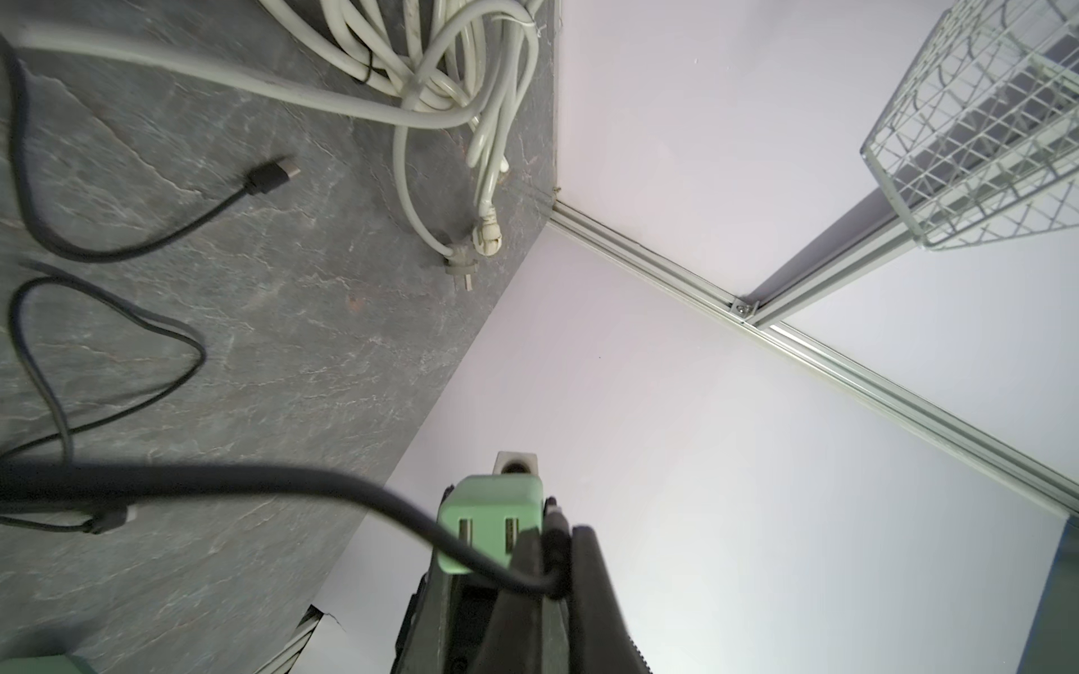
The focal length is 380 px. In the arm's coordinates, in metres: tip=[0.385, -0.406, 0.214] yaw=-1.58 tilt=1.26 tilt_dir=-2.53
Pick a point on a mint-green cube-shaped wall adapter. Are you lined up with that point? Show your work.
Mint-green cube-shaped wall adapter: at (490, 519)
Spot straight below the gripper: (4, 206)
Offset right in the image: about -0.012 m (measured parallel to the ground, though from here the point appears right of the landing spot)
Offset up in the image: about -0.036 m
Image right, in the arm's axes = (cos(yaw), sin(yaw)) = (cos(-1.58), sin(-1.58)) = (-0.009, -1.000)
Image up, in the arm's axes = (-sin(yaw), cos(yaw)) = (1.000, -0.009)
Move = offset right * image right + offset up * image up = -0.012 * (-0.009, -1.000) + (-0.036) * (1.000, -0.009) = (-0.036, 0.012) m
Goal = tip + move = (0.385, -0.406) + (-0.036, 0.012) = (0.349, -0.394) m
Distance to move = sqrt((-0.036)^2 + 0.012^2) = 0.038 m
Lined up (within 0.02 m)? 0.038 >= 0.02, so no
